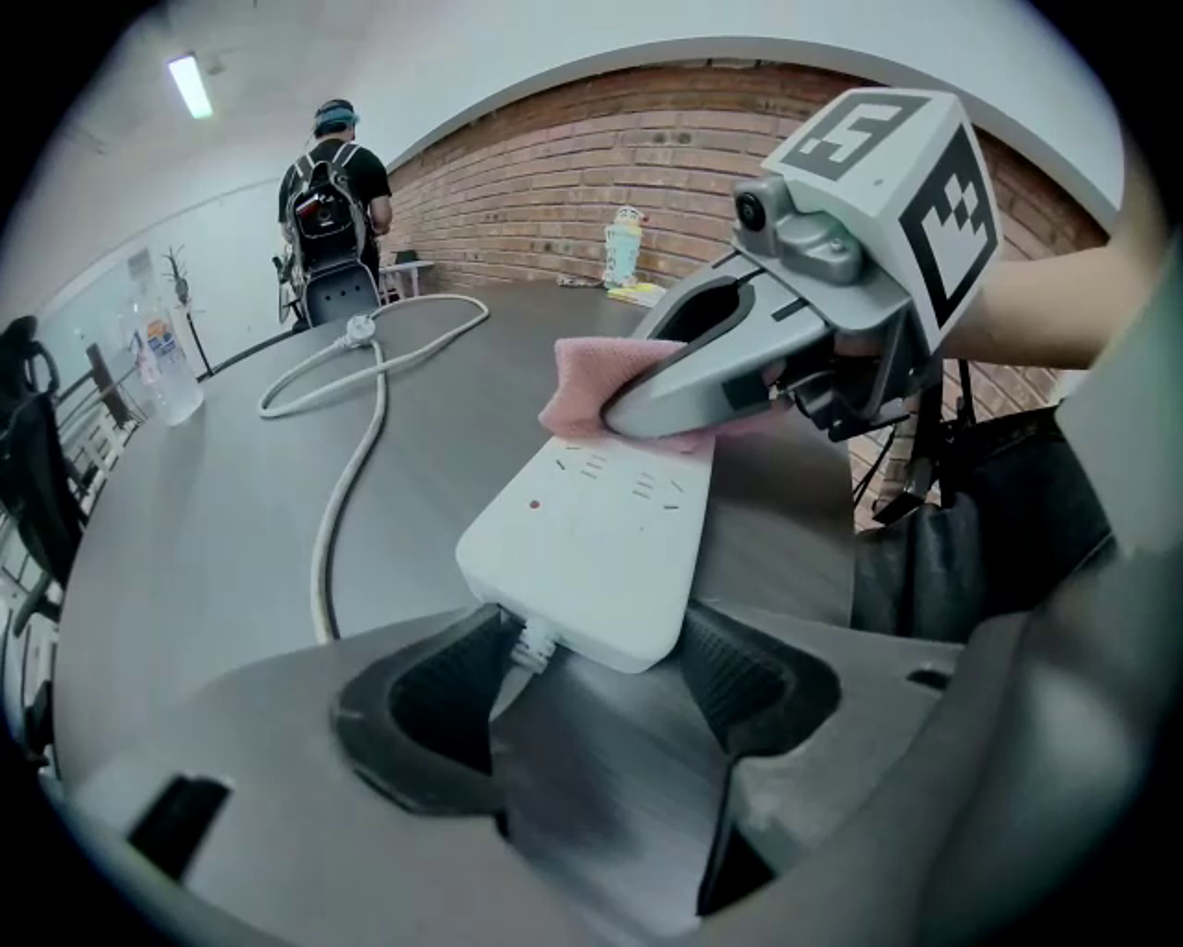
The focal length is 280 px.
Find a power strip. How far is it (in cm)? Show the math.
Position in the image: (594, 526)
Edge pixels: (465, 530), (694, 566)
Span in pixels = √((694 − 465)² + (566 − 530)²) = 232 px
Actual span ≈ 8.8 cm
Distance = focal length × actual span / span in pixels = 280 × 8.8 / 232 = 10.6 cm
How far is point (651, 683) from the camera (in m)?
0.091
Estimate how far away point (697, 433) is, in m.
0.141
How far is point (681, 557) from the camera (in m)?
0.102
